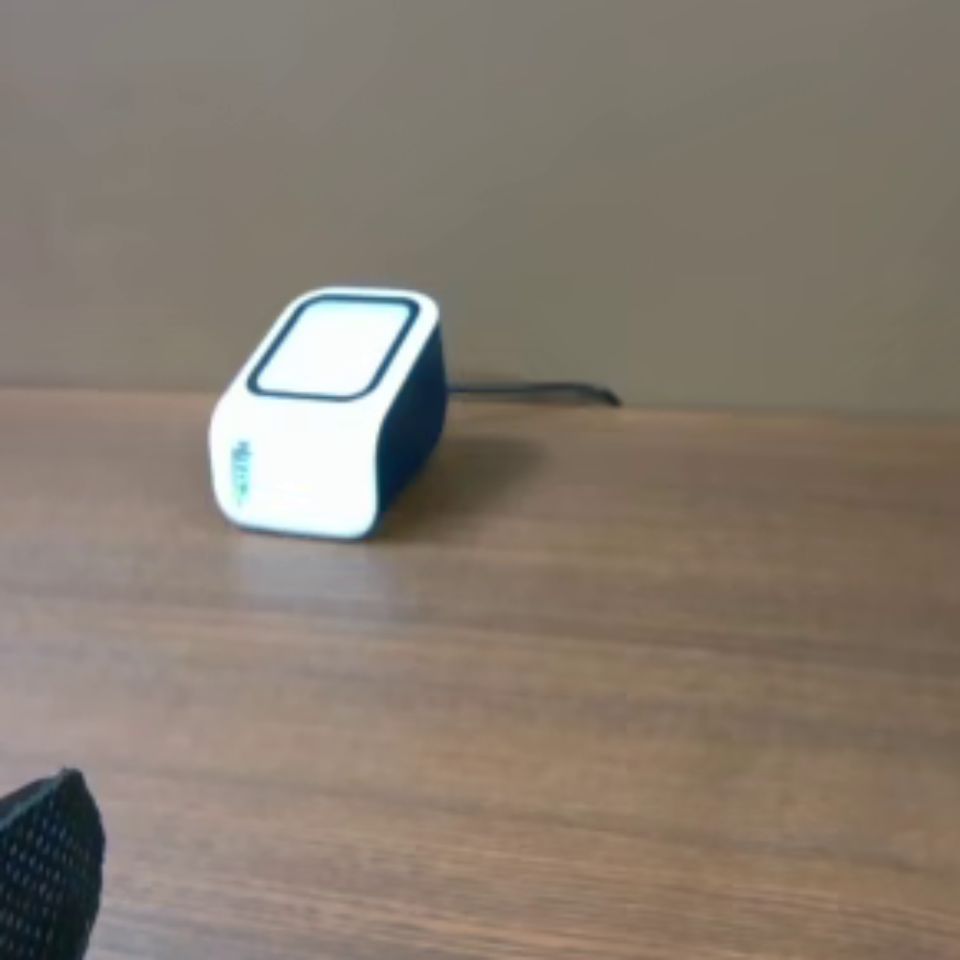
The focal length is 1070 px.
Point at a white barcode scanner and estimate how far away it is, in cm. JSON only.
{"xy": [331, 410], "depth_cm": 50.0}
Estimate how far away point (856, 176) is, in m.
0.561
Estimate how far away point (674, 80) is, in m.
0.556
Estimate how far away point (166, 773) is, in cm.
37.2
